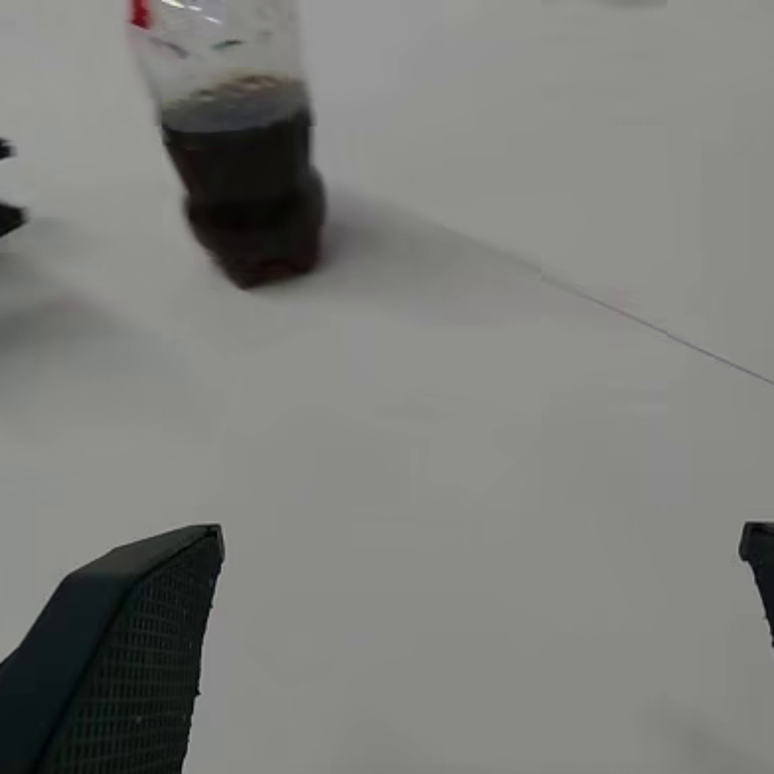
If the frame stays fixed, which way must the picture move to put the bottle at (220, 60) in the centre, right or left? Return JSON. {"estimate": "right"}
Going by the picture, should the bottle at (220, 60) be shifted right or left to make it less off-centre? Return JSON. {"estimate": "right"}
